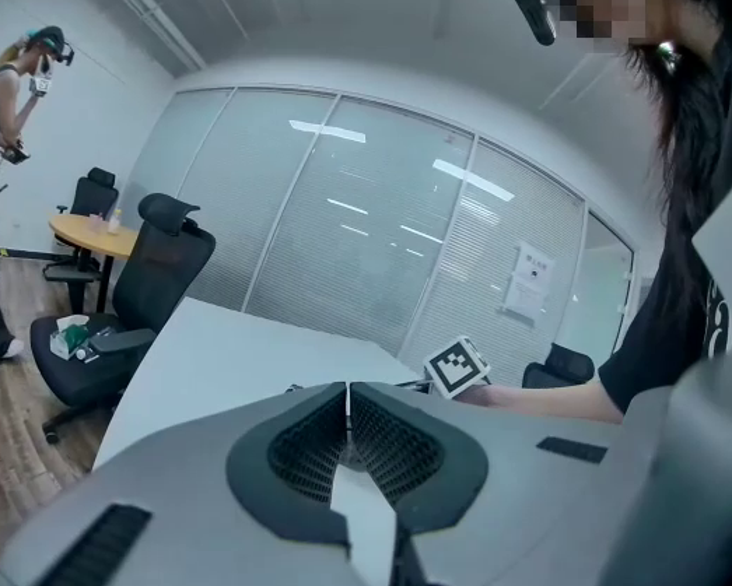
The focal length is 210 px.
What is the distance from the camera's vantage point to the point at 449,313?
1299 mm

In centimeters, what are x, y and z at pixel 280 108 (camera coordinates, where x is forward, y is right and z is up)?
(125.5, -65.4, 148.3)

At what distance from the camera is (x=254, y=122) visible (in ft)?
4.129

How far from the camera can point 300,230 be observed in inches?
50.69

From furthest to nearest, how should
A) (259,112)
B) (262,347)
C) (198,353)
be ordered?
(259,112) > (262,347) > (198,353)

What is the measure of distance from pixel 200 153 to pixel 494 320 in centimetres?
262.5

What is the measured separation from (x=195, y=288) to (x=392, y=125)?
1900 mm

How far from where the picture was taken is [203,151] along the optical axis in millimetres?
1262

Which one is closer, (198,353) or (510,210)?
(198,353)

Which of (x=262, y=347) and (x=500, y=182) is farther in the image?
(x=500, y=182)

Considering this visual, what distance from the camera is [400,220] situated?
1283mm

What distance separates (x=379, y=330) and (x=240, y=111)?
2.128 m

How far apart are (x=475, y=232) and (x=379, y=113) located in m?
1.093

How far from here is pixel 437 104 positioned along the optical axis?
1.246 metres

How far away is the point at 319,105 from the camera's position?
4.119 feet

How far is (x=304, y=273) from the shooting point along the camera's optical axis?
1.298 meters

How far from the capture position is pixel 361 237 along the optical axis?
4.225 ft

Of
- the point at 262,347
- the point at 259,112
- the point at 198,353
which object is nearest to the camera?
the point at 198,353

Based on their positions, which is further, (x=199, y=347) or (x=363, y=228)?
(x=363, y=228)

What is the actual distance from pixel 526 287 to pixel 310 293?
1.453 m

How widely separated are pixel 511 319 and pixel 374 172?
133.8 centimetres

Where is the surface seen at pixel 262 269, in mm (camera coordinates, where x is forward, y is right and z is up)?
(1297, -687, 155)

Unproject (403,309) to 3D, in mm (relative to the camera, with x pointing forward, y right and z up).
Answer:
(1302, 234, -104)
